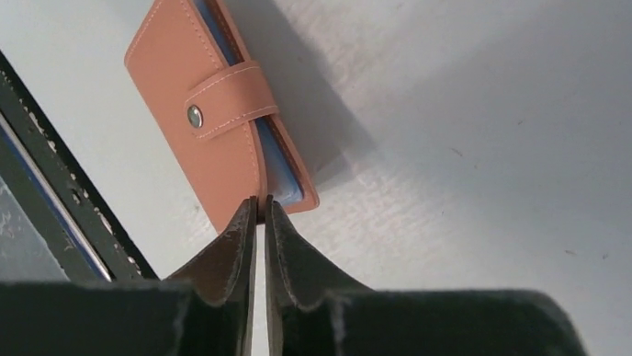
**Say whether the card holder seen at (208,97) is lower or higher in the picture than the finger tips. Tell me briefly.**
The card holder seen at (208,97) is higher in the picture.

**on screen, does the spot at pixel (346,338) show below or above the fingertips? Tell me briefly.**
In the shot, the spot at pixel (346,338) is below the fingertips.

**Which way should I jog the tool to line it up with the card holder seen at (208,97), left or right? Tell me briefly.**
I'd say left.

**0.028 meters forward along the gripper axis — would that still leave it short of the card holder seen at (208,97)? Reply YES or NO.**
YES

